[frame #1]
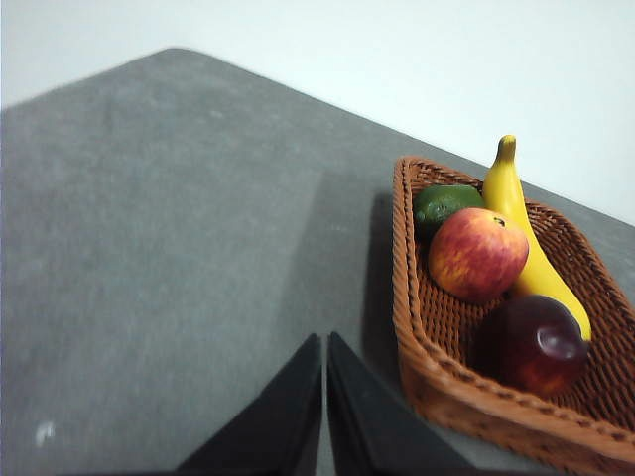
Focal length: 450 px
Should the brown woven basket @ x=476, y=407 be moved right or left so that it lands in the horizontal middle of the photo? left
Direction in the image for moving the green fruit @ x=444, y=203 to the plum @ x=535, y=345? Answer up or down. down
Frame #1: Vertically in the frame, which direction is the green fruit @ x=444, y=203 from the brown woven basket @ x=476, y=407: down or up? up
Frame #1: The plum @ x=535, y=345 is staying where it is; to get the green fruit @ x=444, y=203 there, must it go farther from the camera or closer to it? closer
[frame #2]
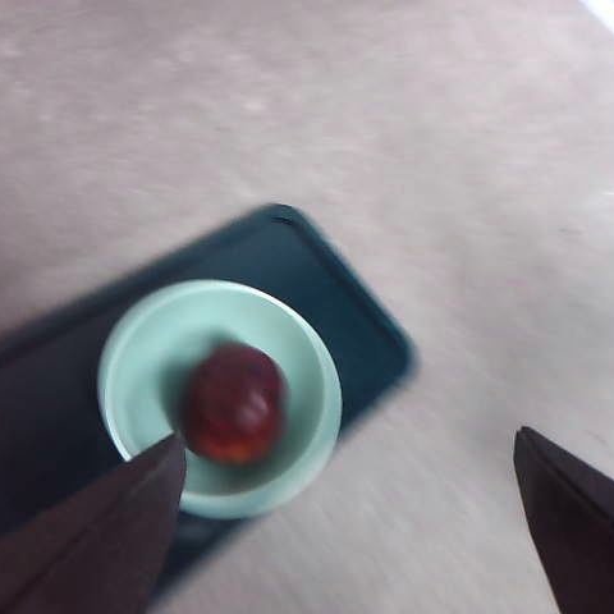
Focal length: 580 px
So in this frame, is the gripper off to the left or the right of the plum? right
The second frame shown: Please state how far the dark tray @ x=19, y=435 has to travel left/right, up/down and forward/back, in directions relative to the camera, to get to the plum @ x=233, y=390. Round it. right: 11 centimeters, up: 2 centimeters, forward: 0 centimeters
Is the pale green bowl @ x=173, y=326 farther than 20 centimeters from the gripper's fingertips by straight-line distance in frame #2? yes
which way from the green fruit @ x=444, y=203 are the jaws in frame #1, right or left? left
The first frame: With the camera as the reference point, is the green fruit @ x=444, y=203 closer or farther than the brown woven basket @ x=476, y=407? farther
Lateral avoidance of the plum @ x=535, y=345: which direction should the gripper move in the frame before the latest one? left
